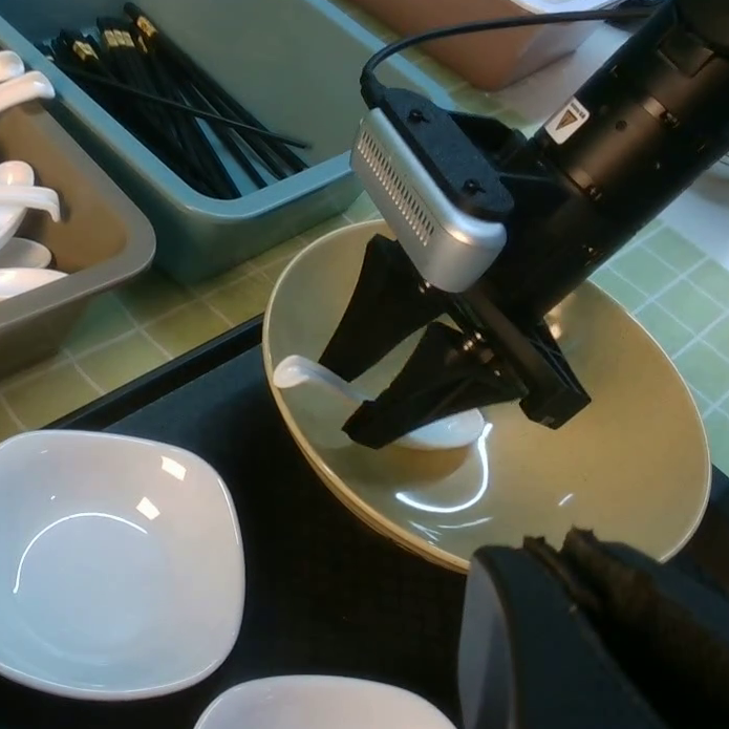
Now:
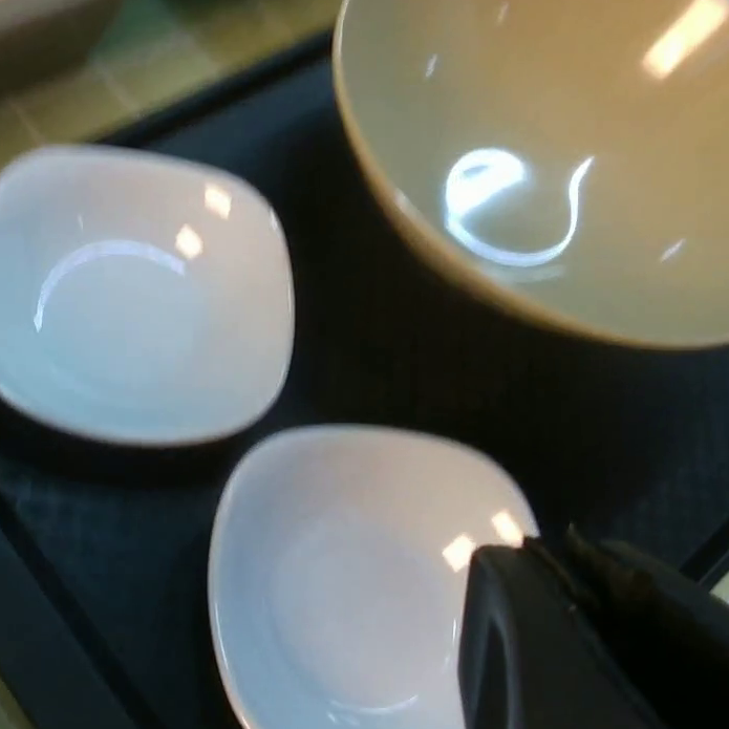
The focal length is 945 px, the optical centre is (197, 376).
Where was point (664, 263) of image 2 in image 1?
[562, 507]
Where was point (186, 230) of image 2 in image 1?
[146, 497]
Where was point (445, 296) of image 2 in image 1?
[378, 545]
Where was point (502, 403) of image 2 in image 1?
[437, 643]
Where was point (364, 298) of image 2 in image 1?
[307, 550]
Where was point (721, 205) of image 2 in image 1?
[605, 458]
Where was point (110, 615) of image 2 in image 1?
out of view
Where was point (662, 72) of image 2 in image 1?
hidden
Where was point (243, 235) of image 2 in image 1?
[196, 499]
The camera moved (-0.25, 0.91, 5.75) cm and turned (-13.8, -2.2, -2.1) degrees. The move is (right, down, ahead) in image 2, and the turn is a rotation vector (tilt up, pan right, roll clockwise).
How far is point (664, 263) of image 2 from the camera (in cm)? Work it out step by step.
Match in image 1: (562, 507)
Lens distortion: small
Without the rotation = (562, 507) rotated by (13.8, 2.2, 2.1) degrees = (601, 293)
Parallax in x = 601 − 664 = -63 px
Pixels from centre = 601 − 197 = 404 px
Depth = (focal length × move right − pixels from centre × move ahead) / parallax = (945 × (-0.25) − 404 × 5.75) / (-63) = (-236.25 − 2323) / (-63) = -2559.25 / (-63) = 40.6 cm
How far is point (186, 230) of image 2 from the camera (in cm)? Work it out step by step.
Match in image 1: (146, 497)
Lens distortion: small
Without the rotation = (146, 497) rotated by (13.8, 2.2, 2.1) degrees = (182, 267)
Parallax in y = 267 − 230 = 37 px
Pixels from centre = 267 − 376 = -109 px
Depth = (focal length × move down − pixels from centre × move ahead) / parallax = (945 × 0.91 − (-109) × 5.75) / 37 = (859.95 − (-626.75)) / 37 = 1486.7 / 37 = 40.2 cm
